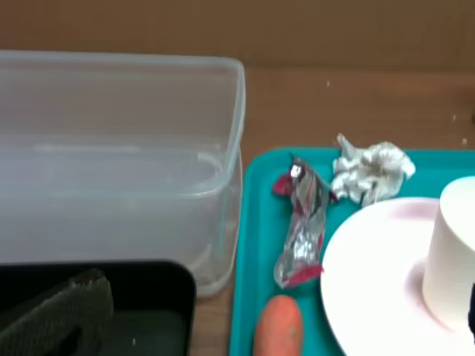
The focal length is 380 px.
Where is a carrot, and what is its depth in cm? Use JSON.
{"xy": [279, 332], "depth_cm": 22.2}
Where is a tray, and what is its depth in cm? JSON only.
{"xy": [442, 165], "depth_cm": 40.8}
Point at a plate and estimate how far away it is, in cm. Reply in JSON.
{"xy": [388, 332], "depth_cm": 25.0}
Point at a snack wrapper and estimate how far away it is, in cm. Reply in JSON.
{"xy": [299, 185], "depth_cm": 29.8}
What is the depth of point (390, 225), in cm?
31.8
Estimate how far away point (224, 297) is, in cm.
27.1
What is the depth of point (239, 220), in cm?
31.5
